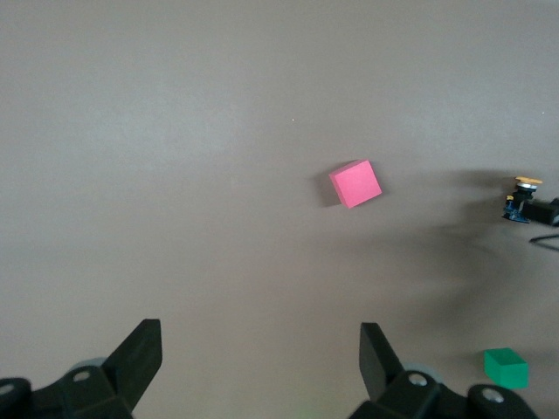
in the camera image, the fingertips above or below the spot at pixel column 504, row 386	above
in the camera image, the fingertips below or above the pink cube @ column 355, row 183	below
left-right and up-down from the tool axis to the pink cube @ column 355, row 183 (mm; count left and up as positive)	[-127, 76]
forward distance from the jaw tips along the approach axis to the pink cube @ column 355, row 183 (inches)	15
